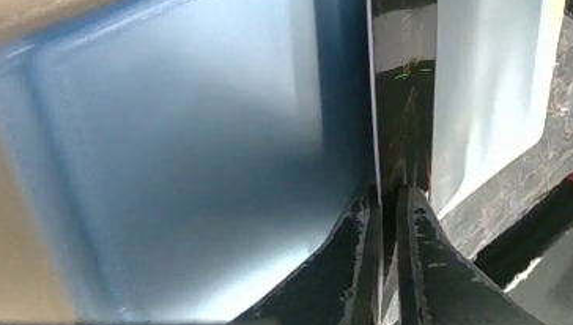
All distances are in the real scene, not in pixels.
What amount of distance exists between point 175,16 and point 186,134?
0.021 metres

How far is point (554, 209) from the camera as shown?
27.8 centimetres

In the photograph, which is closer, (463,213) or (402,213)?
(402,213)

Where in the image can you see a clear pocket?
[495,8]

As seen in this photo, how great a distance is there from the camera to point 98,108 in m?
0.106

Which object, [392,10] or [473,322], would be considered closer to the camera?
[473,322]

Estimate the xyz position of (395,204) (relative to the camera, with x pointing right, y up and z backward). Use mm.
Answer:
(23, -9, -144)

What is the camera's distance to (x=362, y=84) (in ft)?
0.469

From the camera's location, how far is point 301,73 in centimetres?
12.9

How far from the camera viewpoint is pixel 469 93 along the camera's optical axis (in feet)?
0.573

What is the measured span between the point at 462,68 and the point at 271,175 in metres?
0.061

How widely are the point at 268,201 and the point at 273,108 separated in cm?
2.1

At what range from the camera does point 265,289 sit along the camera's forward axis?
15.1 cm

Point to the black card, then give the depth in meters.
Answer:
(406, 63), 0.143 meters

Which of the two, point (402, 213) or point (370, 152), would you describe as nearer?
point (402, 213)

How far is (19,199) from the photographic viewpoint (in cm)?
10.5

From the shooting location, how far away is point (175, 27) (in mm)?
108

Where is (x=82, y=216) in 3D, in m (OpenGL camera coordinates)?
(-0.031, -0.008, -0.113)

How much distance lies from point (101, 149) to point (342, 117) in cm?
5.2
